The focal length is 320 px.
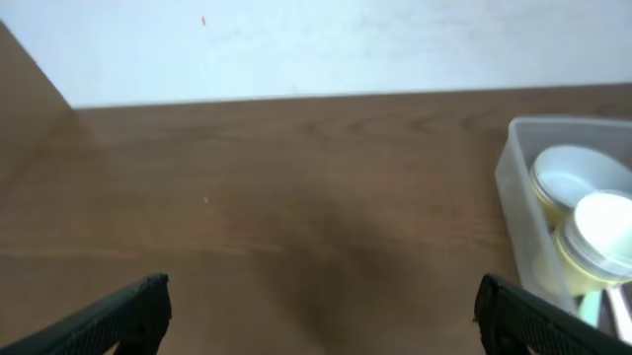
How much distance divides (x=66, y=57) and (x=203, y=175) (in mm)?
356

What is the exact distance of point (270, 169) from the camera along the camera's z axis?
536 mm

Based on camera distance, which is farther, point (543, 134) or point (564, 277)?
point (543, 134)

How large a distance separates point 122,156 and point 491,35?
27.17 inches

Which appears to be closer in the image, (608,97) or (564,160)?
(564,160)

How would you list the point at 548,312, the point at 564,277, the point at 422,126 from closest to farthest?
1. the point at 548,312
2. the point at 564,277
3. the point at 422,126

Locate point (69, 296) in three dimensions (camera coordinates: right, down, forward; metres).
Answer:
(-0.323, 0.154, 0.413)

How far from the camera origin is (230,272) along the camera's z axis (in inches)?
16.60

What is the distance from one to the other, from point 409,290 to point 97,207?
19.11 inches

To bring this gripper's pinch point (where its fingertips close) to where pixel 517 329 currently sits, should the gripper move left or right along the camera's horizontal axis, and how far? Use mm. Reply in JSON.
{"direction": "right", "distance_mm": 47}

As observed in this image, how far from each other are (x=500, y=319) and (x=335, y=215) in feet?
1.281

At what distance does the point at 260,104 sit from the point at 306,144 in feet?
0.521

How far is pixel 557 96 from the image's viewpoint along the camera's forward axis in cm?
61.2

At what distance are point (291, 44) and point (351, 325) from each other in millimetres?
462

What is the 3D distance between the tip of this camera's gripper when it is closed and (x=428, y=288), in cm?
34.2

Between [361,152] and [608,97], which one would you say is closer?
[361,152]

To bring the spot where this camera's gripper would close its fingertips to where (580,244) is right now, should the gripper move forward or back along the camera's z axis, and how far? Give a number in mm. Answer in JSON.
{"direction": "forward", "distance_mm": 208}

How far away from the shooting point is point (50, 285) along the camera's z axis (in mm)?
424

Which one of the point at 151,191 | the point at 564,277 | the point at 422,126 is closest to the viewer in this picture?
the point at 564,277

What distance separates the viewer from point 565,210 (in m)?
0.380

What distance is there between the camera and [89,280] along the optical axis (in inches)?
16.74

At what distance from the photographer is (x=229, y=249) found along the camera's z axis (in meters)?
0.443

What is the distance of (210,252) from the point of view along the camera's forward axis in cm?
44.2

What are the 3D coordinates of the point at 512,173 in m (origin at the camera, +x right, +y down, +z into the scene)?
(0.254, -0.007, 0.416)

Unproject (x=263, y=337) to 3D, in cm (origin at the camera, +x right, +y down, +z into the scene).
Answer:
(-6.3, 18.4, 36.7)

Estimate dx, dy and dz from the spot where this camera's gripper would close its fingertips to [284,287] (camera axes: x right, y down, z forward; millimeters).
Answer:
(-41, 104, 309)

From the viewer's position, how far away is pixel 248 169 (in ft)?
1.769
